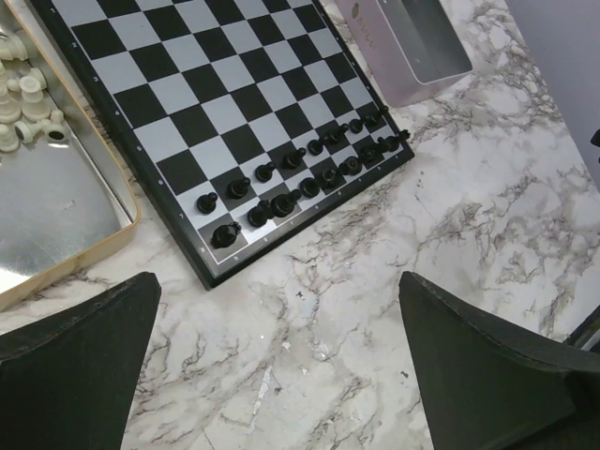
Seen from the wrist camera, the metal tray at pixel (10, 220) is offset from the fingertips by 7.6 inches left.
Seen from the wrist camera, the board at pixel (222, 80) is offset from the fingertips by 2.3 inches left.
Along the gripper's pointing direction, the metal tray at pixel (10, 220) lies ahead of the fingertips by 4.2 inches.
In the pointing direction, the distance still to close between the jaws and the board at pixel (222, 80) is 10.4 inches.
